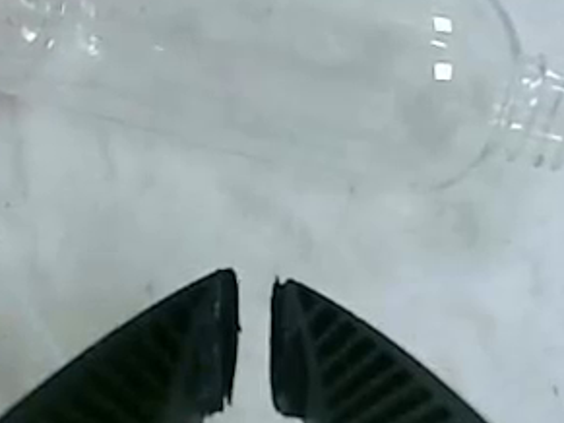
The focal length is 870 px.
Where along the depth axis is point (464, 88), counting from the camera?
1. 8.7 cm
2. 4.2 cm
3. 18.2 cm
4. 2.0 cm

3.

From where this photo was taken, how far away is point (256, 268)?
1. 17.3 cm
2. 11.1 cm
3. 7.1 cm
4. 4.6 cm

1.

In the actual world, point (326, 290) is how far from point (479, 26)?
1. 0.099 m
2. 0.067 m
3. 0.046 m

2.

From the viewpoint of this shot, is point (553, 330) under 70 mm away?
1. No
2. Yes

1.

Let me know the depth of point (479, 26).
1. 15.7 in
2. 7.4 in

2.

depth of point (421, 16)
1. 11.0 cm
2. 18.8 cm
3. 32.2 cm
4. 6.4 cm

2.

